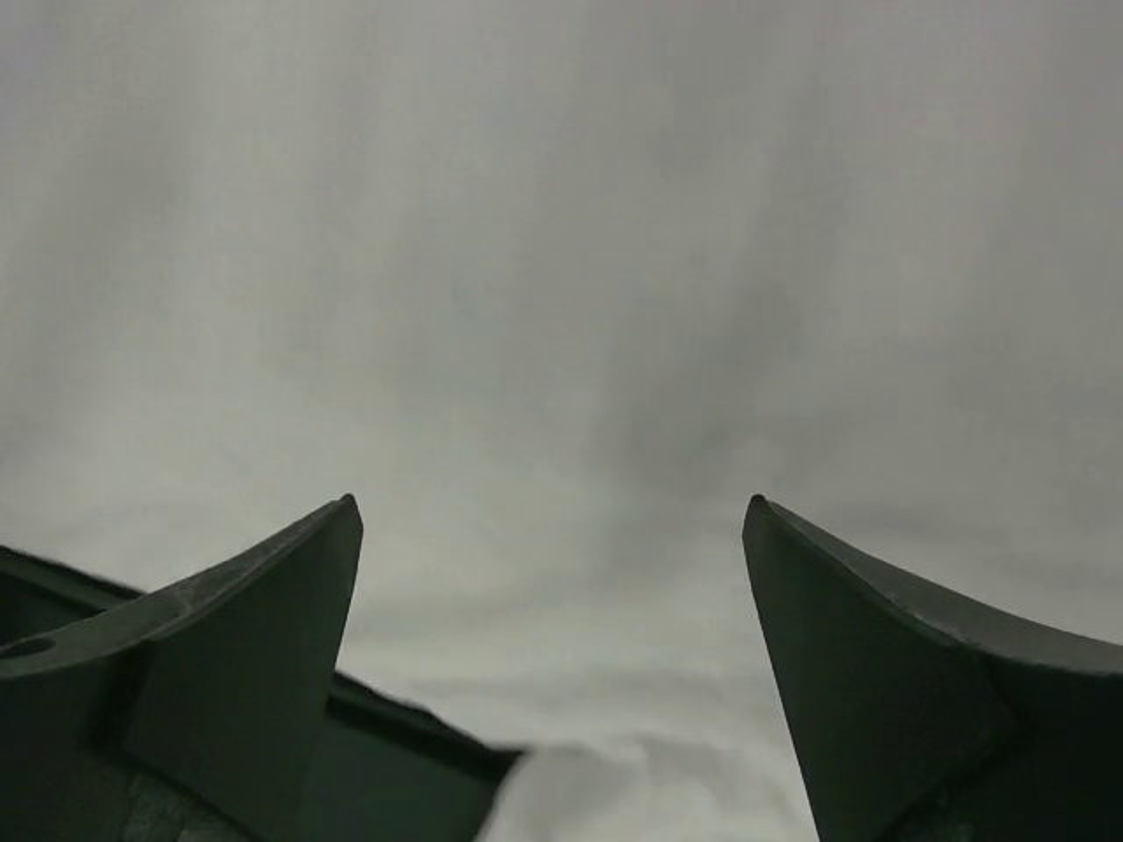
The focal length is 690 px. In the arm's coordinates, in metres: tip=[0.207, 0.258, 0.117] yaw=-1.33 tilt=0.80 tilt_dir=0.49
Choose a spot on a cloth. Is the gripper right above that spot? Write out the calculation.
Cloth: at (551, 279)
Spot straight below the gripper: (617, 455)
Gap right in the picture ~ -0.022 m
Gap up in the picture ~ 0.061 m
Picture right, in the arm's axes = (cos(yaw), sin(yaw)) = (cos(-1.33), sin(-1.33)) = (0.238, -0.971)
Picture up, in the arm's axes = (-sin(yaw), cos(yaw)) = (0.971, 0.238)
Move = gap right * picture right + gap up * picture up = -0.022 * (0.238, -0.971) + 0.061 * (0.971, 0.238) = (0.054, 0.036) m
Goal = tip + move = (0.207, 0.258) + (0.054, 0.036) = (0.261, 0.294) m
Length of the move = sqrt(0.054**2 + 0.036**2) = 0.065 m
Lined up (within 0.02 m)? 0.065 >= 0.02, so no
